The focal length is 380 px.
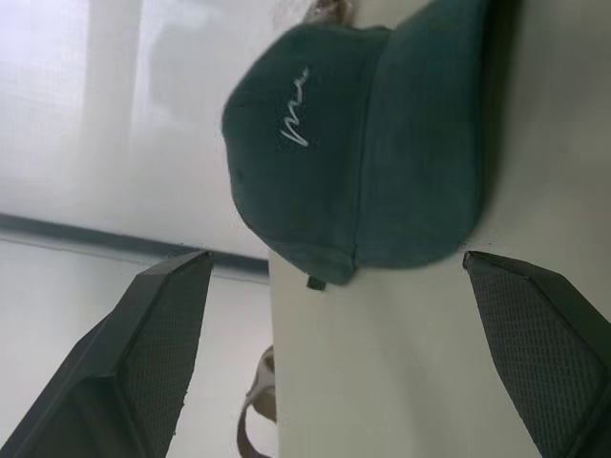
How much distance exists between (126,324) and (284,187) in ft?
0.603

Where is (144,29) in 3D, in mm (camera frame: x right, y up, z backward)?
(-285, 360, -664)

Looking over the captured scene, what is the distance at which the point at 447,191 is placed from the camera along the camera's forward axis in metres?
0.168

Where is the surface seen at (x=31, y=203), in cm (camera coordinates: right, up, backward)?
(-61.7, 6.1, -84.0)

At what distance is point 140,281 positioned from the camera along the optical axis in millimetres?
74

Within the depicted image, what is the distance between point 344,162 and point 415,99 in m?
0.057

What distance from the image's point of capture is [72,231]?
2.868 ft

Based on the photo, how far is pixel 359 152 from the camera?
0.211 metres

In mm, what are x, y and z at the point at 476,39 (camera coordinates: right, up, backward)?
(68, 76, -148)

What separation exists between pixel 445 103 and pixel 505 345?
0.365 feet

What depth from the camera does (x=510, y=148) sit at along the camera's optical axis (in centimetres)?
15.4

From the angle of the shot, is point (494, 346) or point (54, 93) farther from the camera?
point (54, 93)

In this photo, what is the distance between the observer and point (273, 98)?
0.230 meters

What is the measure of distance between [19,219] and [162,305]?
100.7 centimetres

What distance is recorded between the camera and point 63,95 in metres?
0.721

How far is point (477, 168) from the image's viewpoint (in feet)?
0.507

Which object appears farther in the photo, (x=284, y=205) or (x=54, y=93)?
(x=54, y=93)

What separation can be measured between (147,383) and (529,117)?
15.9 cm

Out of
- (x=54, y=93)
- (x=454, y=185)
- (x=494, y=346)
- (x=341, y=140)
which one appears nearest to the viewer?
(x=494, y=346)

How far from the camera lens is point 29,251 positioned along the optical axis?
832mm

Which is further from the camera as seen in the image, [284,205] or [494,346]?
[284,205]

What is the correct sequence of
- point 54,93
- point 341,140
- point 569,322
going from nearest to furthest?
1. point 569,322
2. point 341,140
3. point 54,93

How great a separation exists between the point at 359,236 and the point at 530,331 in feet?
0.516
